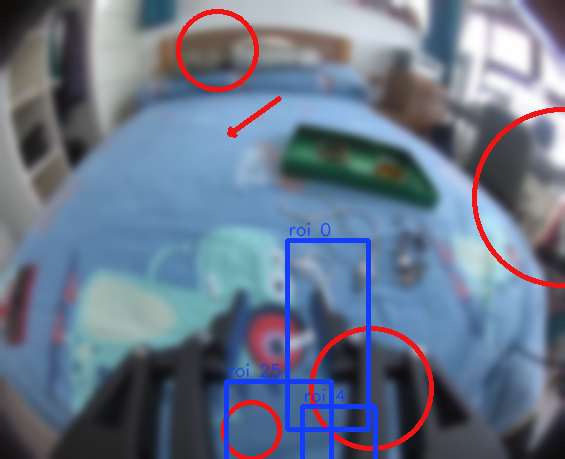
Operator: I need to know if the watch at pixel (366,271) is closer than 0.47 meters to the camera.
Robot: yes
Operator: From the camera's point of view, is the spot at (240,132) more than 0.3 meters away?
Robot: yes
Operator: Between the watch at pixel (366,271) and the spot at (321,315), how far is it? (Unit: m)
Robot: approximately 0.169 meters
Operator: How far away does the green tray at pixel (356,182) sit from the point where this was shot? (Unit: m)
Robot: approximately 0.339 meters
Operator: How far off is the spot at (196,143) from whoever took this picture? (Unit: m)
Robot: approximately 0.461 meters
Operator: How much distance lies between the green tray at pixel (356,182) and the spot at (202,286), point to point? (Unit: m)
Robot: approximately 0.283 meters
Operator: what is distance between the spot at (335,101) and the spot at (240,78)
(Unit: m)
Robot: approximately 0.579 meters
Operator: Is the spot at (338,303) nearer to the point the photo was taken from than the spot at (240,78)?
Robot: yes
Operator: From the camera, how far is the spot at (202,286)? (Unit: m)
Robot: approximately 0.217 meters
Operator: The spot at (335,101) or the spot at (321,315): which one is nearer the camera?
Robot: the spot at (321,315)
